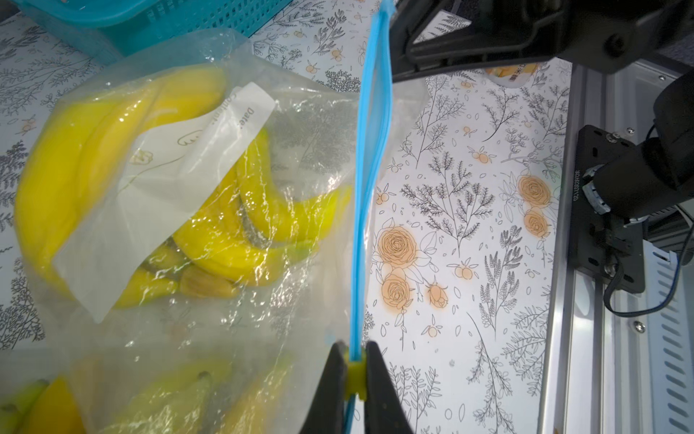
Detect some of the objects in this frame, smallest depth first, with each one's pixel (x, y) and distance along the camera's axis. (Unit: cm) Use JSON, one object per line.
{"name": "yellow banana", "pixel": [213, 238], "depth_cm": 16.2}
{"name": "yellow banana", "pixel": [278, 218], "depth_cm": 18.4}

